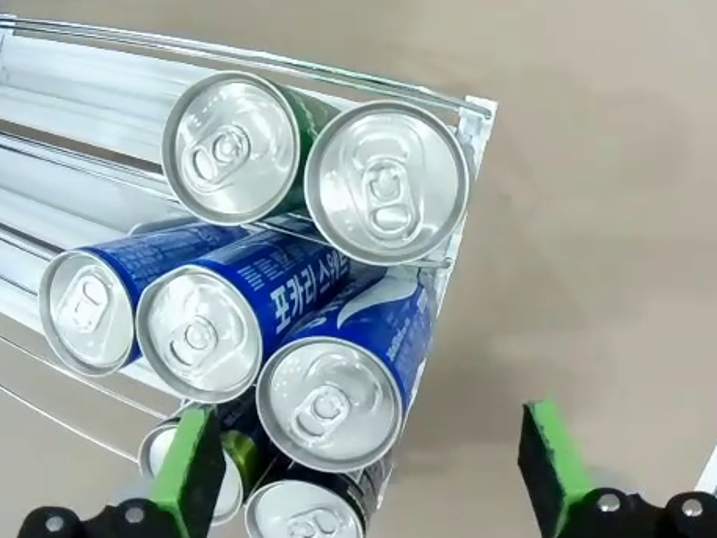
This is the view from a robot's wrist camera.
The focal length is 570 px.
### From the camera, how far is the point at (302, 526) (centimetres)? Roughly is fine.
22 centimetres.

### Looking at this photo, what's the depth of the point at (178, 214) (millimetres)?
340 millimetres.

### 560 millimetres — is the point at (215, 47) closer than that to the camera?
Yes.

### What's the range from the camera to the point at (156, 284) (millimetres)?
196 millimetres.

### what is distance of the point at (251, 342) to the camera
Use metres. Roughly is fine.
0.19 metres.

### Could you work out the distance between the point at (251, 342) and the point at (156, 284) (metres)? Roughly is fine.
0.04 metres.

